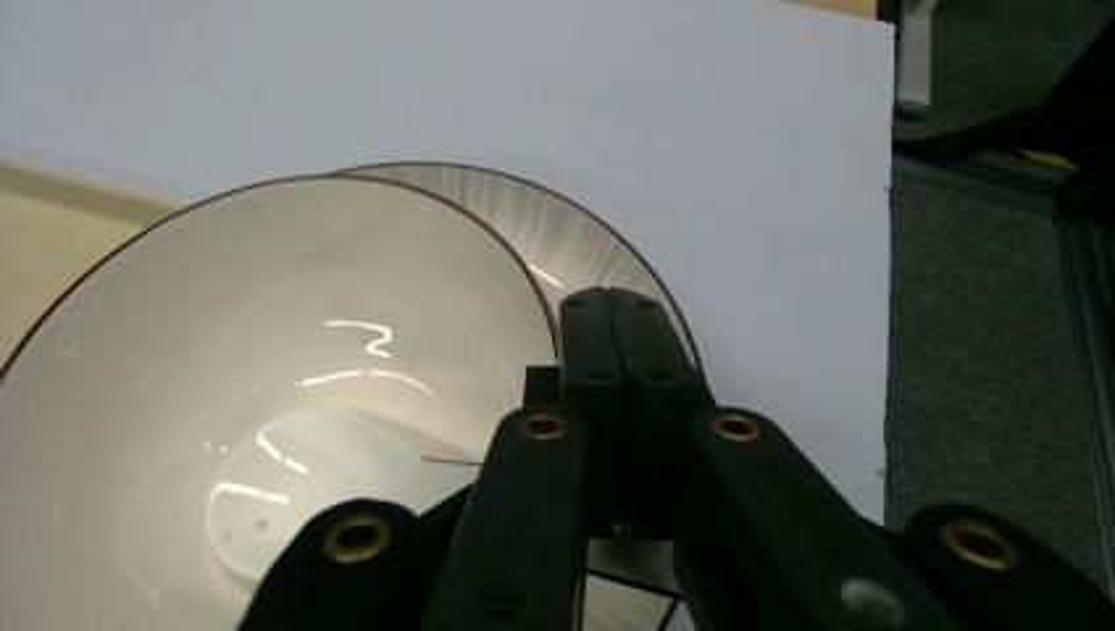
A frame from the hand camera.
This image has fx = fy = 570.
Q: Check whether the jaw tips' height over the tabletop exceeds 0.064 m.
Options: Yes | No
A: Yes
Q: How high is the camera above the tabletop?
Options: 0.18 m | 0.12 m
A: 0.18 m
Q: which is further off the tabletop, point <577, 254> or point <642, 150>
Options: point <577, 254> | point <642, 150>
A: point <577, 254>
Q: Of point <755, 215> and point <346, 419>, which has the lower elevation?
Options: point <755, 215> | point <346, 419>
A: point <755, 215>
